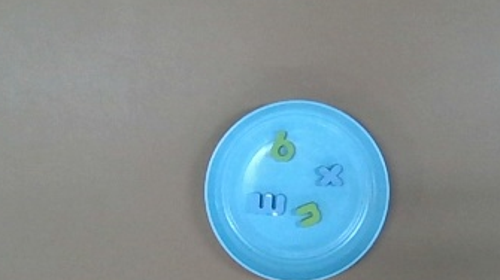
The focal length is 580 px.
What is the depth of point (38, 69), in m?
0.64
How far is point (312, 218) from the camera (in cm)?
64.5
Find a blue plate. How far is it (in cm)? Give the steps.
Location: (236, 242)
Edge pixels: (214, 233), (379, 150)
Size in pixels = √((379 − 214)² + (233 − 150)²) = 185 px
Physical size ≈ 20.0 cm
Depth = focal length × physical size / size in pixels = 580 × 20.0 / 185 = 62.7 cm
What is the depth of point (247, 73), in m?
0.64
